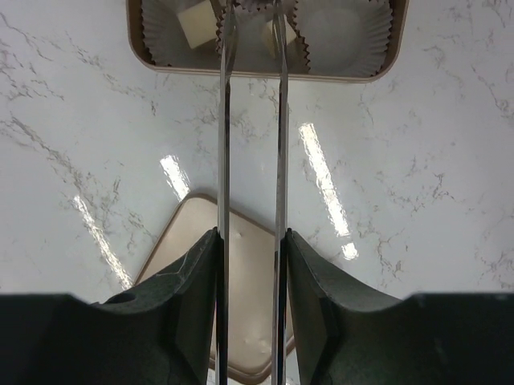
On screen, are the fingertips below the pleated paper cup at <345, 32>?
Yes.
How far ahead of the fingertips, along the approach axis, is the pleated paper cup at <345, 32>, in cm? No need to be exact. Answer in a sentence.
Ignoring sideways offset, the pleated paper cup at <345, 32> is ahead of the fingertips along the tool axis by 18 cm.
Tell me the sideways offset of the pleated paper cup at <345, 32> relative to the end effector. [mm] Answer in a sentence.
To be in line with the pleated paper cup at <345, 32>, the fingertips should slide 75 mm right.
